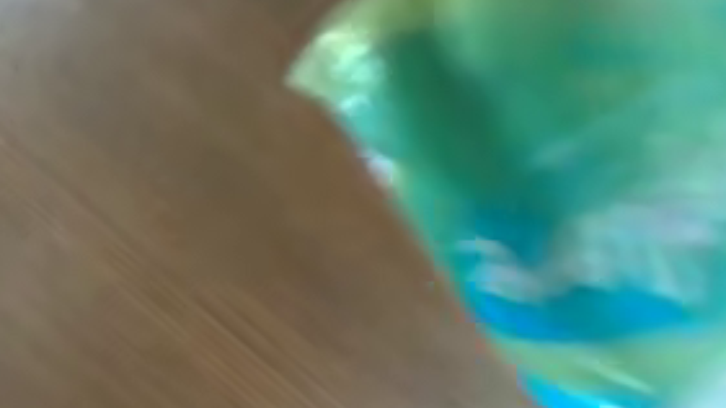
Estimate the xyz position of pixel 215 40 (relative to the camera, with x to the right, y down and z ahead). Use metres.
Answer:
(-0.022, -0.024, 0.124)

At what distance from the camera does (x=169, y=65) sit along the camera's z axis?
0.426 feet

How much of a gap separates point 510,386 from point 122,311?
7.5 centimetres

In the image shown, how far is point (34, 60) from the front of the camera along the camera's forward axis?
140 millimetres

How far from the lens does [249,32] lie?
0.399ft

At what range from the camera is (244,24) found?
0.399 ft

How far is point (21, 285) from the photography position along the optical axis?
0.167m

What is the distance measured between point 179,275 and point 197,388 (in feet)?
0.085

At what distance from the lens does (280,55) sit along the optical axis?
0.122 metres

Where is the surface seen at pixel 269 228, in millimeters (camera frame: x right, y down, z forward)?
(-15, 4, 136)

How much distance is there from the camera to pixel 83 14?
0.132 meters

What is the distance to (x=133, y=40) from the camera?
0.130 meters

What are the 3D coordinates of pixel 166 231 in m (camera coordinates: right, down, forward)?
(-0.034, 0.005, 0.145)

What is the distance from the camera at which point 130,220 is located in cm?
14.8
